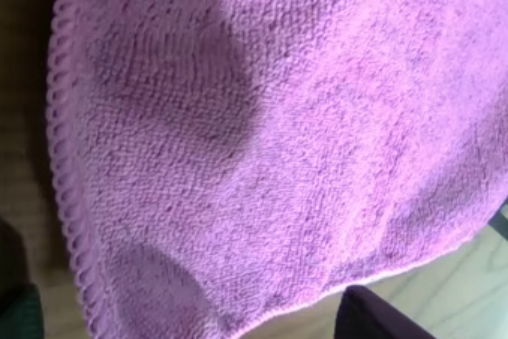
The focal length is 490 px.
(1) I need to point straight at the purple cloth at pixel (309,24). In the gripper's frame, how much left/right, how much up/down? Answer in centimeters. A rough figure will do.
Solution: right by 3 cm / up by 4 cm
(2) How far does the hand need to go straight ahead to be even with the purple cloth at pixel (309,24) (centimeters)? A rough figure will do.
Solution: about 6 cm
